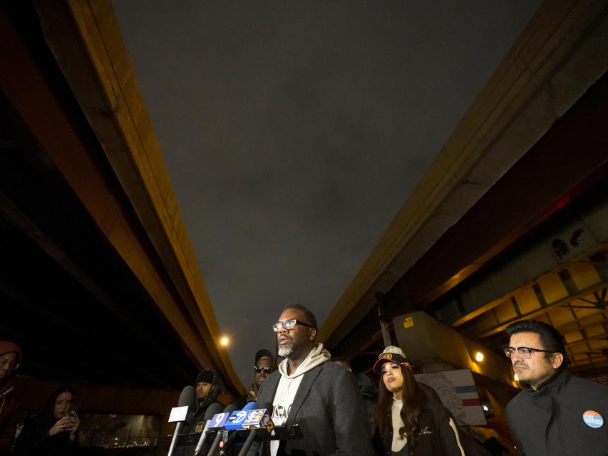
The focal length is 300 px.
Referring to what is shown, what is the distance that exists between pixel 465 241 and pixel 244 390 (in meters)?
33.9

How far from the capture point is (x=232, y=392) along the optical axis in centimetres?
3044

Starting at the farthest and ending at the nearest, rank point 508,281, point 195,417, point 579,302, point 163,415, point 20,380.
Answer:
1. point 163,415
2. point 20,380
3. point 579,302
4. point 508,281
5. point 195,417

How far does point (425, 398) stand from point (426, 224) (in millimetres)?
5204

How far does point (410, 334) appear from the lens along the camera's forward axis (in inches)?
389

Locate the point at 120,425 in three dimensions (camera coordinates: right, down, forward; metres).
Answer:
(-12.38, 13.43, 20.50)

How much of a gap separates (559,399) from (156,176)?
6.52 metres

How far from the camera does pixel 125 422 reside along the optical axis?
20.8 metres

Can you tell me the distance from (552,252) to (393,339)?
263 inches

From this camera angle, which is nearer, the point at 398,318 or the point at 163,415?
the point at 398,318

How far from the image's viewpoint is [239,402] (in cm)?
580

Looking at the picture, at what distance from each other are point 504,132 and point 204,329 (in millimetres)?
13149

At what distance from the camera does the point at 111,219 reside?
5.74 metres

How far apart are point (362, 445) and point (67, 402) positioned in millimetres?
5899

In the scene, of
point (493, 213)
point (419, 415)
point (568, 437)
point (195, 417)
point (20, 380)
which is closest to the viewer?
point (568, 437)

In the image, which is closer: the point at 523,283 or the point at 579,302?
the point at 523,283

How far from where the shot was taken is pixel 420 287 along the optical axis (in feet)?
32.1

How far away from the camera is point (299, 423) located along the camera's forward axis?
212 cm

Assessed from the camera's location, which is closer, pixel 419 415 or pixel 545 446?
pixel 545 446

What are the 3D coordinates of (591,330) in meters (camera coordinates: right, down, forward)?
(13.33, 4.77, 13.45)

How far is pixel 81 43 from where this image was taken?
3605mm

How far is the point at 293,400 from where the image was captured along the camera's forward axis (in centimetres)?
229

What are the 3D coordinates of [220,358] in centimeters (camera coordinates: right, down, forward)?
(-515, 815, 1866)
